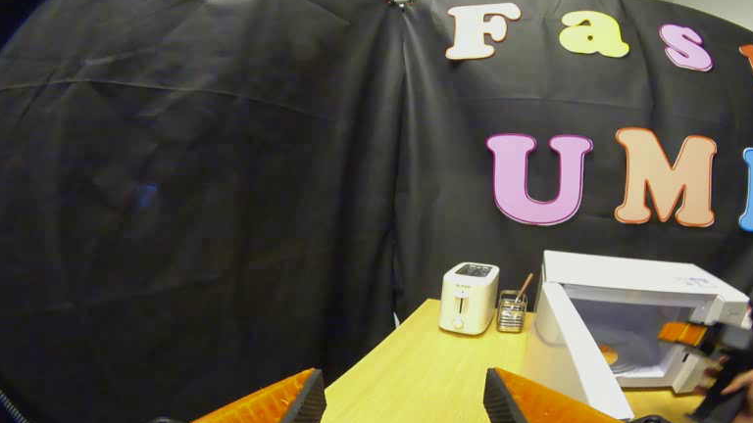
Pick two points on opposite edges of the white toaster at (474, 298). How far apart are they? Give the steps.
Real span ≈ 12.4 cm
Opposite edges: (441, 295), (495, 301)
Apparent span = √((495 - 441)² + (301 - 295)²) = 54 px
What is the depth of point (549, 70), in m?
0.745
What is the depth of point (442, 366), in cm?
54.9
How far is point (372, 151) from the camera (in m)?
0.865
